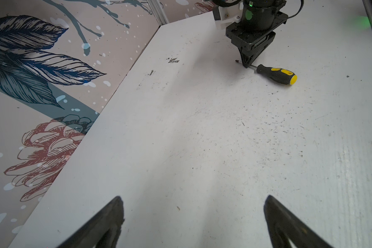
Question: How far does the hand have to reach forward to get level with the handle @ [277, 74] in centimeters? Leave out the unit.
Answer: 23.6

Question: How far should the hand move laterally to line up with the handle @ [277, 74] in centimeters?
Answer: 17.9 right

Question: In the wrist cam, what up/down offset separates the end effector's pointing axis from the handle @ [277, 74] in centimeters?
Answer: 3.8 up

